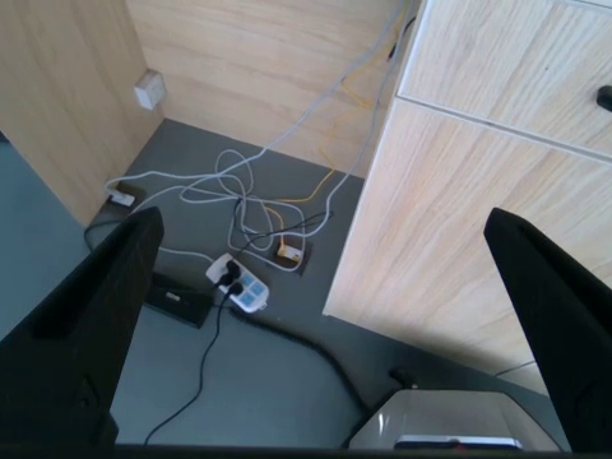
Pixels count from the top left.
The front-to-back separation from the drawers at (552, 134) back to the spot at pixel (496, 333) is 15.1 in.
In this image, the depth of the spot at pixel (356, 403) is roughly 36.6 in.
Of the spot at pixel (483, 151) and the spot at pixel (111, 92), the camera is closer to the spot at pixel (483, 151).
